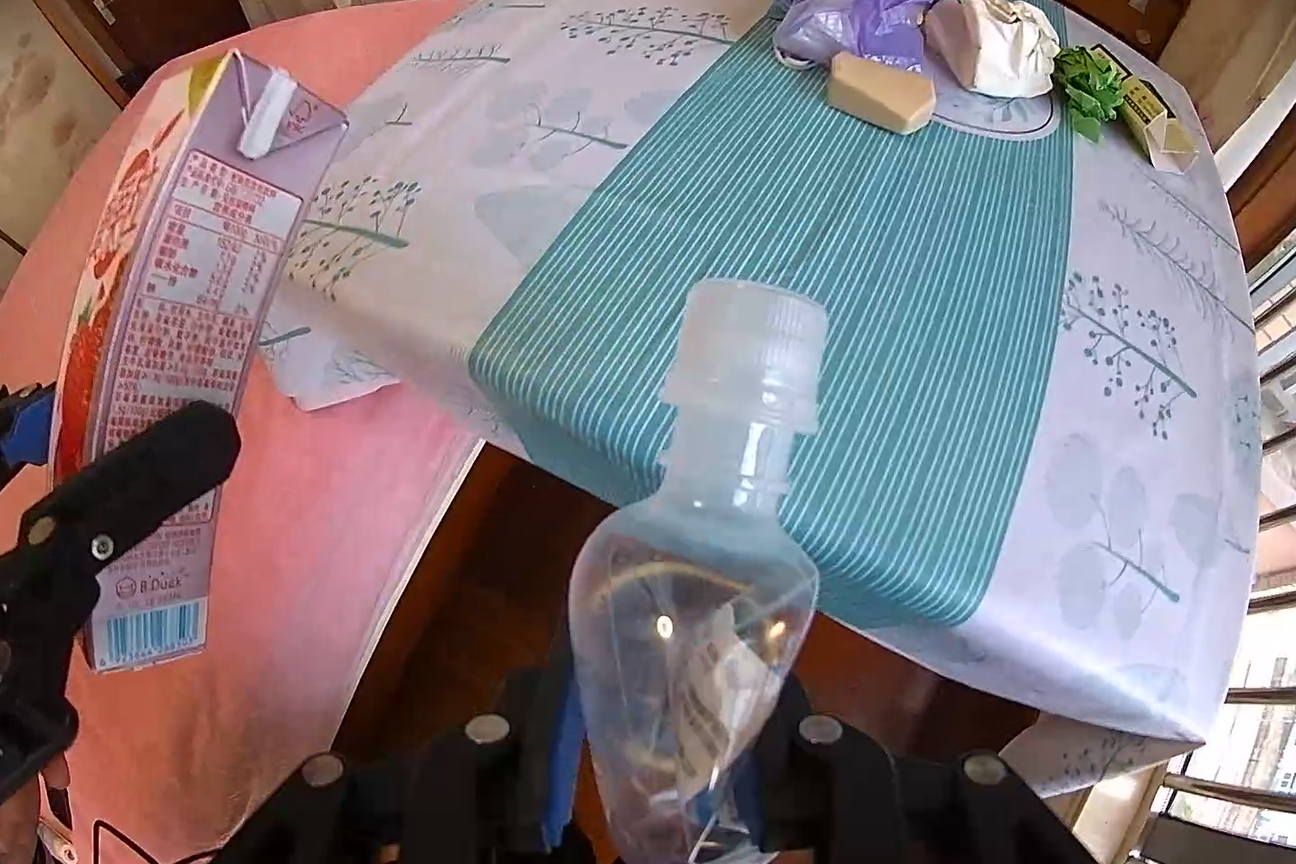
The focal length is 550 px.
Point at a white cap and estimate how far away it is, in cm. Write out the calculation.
Location: (752, 344)
Edge pixels: (680, 336), (819, 366)
Span in pixels = sqrt((819 - 680)^2 + (366 - 336)^2) = 142 px
Actual span: about 2.8 cm
Distance = focal length * actual span / span in pixels = 550 * 2.8 / 142 = 10.8 cm
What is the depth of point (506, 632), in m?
0.844
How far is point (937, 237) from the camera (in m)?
0.224
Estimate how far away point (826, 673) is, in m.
0.793
